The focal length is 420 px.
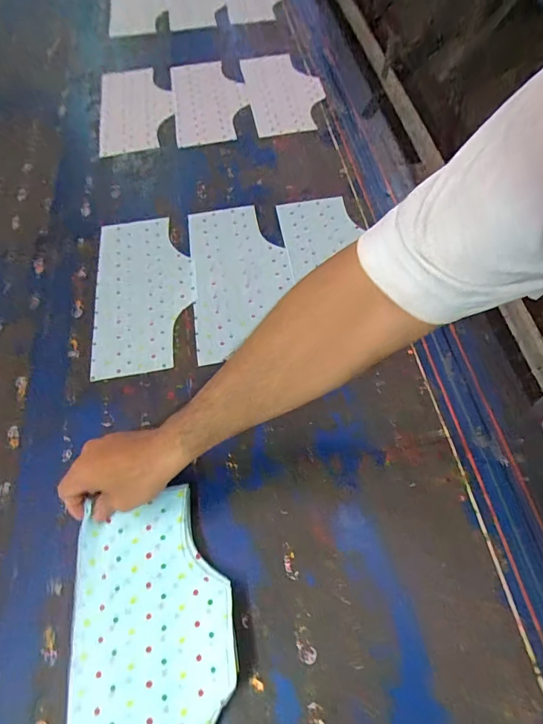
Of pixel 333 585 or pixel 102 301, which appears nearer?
pixel 333 585

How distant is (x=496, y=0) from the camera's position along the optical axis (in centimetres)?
139.1

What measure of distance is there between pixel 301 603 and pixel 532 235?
1.223 feet

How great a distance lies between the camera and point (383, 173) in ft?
2.615

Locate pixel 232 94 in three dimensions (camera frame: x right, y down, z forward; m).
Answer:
(-0.078, -0.568, 1.024)

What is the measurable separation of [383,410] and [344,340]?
22.2 cm

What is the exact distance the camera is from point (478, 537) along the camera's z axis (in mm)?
417

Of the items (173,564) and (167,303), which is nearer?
(173,564)

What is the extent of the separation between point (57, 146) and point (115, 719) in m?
0.956

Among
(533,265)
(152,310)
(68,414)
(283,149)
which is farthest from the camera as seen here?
(283,149)

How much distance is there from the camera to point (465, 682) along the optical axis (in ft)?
1.131

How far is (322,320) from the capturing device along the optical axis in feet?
1.072

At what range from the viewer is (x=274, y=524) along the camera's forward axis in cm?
45.0

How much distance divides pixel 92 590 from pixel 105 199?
0.637 metres

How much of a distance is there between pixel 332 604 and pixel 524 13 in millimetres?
1784

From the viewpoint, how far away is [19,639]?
41.1 cm

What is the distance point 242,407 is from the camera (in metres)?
0.365

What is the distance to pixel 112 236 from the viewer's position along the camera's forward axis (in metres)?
0.742

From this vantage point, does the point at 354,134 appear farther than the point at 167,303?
Yes

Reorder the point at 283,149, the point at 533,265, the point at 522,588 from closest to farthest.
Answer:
1. the point at 533,265
2. the point at 522,588
3. the point at 283,149

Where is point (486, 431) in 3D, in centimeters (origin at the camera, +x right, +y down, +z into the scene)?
(26.2, 8.7, 49.2)

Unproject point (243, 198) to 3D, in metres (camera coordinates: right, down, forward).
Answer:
(-0.044, -0.267, 0.768)

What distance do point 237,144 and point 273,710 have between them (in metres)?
0.877
